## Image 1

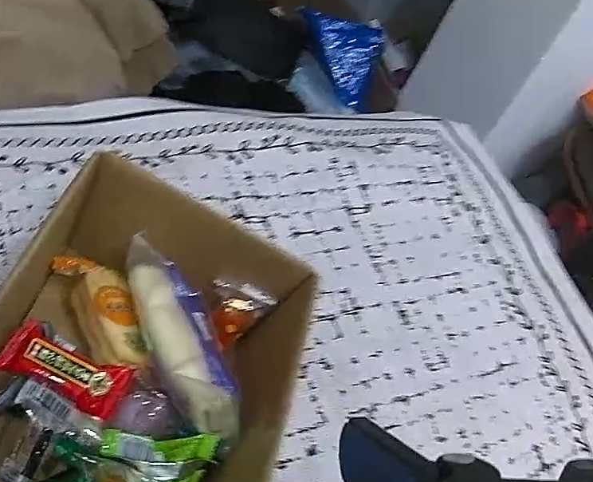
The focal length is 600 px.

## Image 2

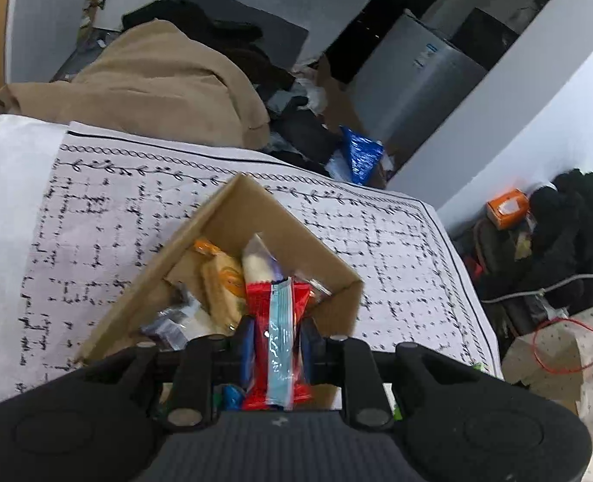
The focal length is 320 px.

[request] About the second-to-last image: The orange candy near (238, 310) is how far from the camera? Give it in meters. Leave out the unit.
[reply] 0.368
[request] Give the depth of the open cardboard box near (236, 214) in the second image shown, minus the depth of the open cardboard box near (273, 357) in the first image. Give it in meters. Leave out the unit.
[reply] -0.049
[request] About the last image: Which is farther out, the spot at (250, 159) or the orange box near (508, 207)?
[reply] orange box near (508, 207)
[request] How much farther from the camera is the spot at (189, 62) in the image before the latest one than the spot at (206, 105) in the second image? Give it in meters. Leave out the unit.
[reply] 0.760
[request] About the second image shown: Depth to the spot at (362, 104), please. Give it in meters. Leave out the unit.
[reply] 1.466
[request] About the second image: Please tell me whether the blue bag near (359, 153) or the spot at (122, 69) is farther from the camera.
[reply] blue bag near (359, 153)
